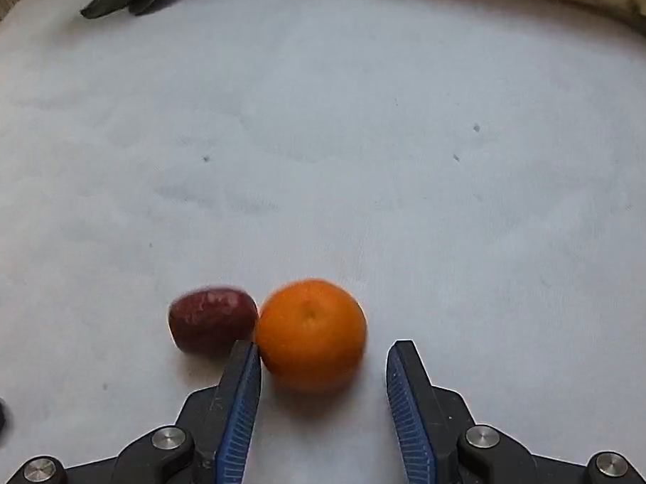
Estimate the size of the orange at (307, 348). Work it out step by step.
Actual span ~ 3.1 cm
Edges: (297, 389), (324, 281)
Span in pixels = sqrt((324 - 297)**2 + (389 - 281)**2) = 111 px
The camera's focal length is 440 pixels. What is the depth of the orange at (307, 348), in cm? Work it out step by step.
Distance = focal length * actual span / span in pixels = 440 * 3.1 / 111 = 12.3 cm
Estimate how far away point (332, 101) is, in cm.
18.8
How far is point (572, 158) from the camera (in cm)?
15.2
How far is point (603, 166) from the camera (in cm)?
14.8
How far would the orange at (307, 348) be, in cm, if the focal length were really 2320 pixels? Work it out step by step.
Distance = focal length * actual span / span in pixels = 2320 * 3.1 / 111 = 64.8 cm
